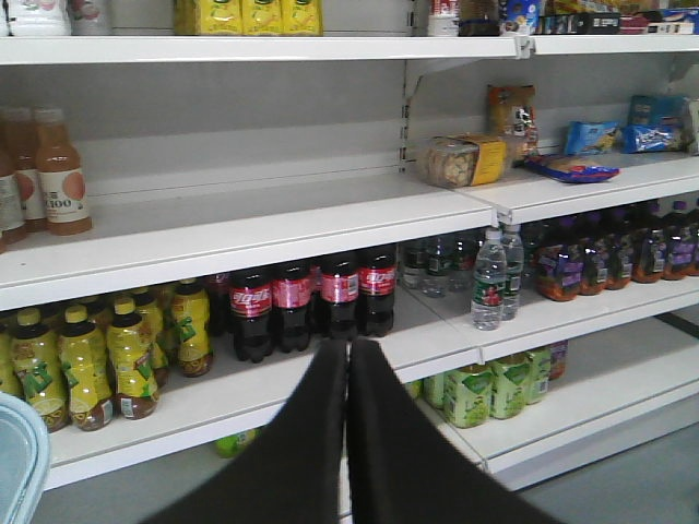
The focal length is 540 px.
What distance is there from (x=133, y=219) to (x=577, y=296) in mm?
1008

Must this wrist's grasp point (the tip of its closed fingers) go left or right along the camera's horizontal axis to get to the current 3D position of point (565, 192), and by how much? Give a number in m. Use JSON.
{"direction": "right", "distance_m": 0.435}

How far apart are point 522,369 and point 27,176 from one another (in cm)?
105.8

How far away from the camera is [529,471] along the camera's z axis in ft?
4.151

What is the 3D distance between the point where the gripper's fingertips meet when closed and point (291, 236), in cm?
75.4

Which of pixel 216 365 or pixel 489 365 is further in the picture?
pixel 489 365

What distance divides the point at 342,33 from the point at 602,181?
0.625 m

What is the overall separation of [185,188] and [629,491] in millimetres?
1236

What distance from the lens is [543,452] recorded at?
122.7 centimetres

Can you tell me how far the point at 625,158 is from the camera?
1358 mm

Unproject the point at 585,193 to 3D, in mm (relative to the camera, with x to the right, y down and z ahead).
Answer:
(471, -104, 1066)

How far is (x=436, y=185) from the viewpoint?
1142 mm

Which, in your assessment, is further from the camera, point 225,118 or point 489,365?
point 489,365

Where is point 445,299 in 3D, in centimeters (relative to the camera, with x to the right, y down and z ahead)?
(23.8, 12.8, 130.3)

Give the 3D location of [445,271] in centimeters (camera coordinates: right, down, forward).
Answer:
(23.8, 6.0, 130.4)

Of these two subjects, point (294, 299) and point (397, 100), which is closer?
point (294, 299)

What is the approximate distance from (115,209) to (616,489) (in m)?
1.288

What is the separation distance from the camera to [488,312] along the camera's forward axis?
1.143 metres

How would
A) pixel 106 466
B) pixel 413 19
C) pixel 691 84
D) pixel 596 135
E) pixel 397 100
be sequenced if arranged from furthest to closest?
pixel 691 84, pixel 596 135, pixel 397 100, pixel 413 19, pixel 106 466

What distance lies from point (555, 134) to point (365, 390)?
58.92 inches

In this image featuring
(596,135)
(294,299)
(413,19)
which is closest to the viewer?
(294,299)

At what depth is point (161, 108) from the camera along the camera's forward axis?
1.027 m

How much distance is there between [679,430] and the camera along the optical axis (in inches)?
58.70

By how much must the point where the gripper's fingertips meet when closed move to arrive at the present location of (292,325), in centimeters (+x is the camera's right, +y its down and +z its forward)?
(-10.6, 12.6, 93.9)

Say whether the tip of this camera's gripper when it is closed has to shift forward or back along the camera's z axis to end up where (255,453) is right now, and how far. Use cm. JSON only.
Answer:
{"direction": "back", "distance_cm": 4.6}

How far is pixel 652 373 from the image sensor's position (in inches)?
56.84

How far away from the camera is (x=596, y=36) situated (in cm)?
94.0
